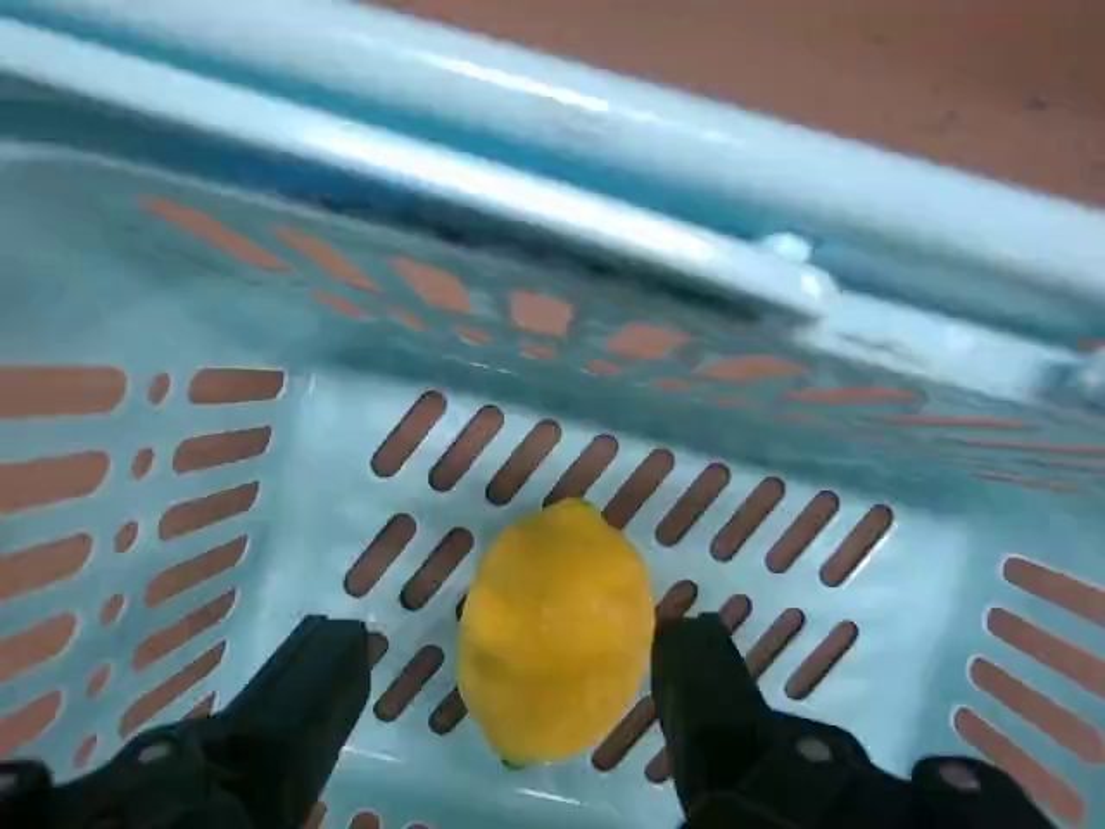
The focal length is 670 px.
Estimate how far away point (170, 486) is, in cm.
17.6
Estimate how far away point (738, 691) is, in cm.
10.9
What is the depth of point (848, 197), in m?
0.07
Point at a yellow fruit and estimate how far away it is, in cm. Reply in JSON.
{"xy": [553, 629], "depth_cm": 19.5}
